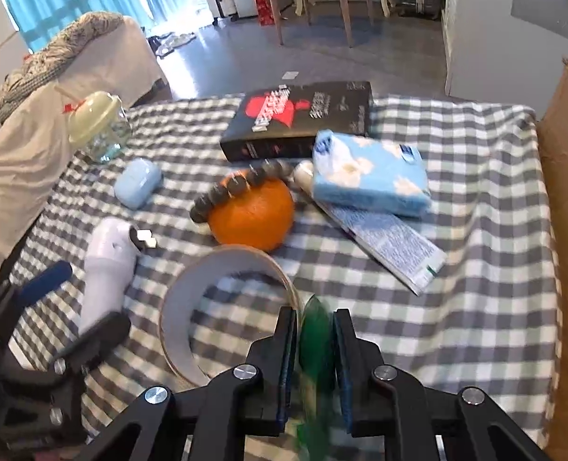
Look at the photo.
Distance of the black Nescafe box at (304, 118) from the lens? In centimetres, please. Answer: It's about 21.9 centimetres away.
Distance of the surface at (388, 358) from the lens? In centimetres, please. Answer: It's about 13.8 centimetres away.
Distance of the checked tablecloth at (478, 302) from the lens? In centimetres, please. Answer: It's about 12.5 centimetres away.
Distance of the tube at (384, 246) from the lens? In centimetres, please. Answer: It's about 16.9 centimetres away.
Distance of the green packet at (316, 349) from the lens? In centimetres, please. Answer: It's about 10.4 centimetres away.
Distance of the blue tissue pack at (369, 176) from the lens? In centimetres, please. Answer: It's about 16.7 centimetres away.
